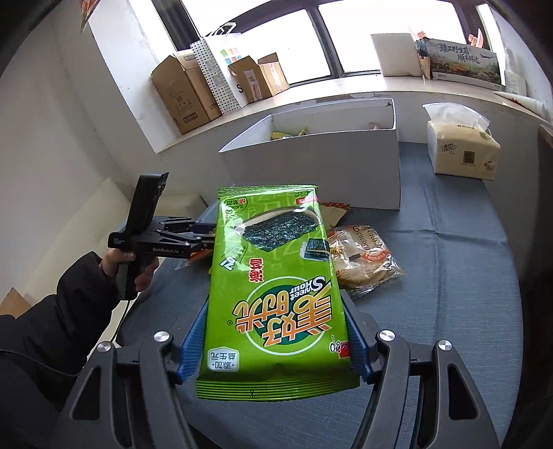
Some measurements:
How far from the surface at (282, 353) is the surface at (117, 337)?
376 millimetres
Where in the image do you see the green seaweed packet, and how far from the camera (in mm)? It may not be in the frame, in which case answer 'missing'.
(272, 276), 107 millimetres
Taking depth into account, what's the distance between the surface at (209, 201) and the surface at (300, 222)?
864 millimetres
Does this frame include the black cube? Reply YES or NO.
NO
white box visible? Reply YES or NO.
YES
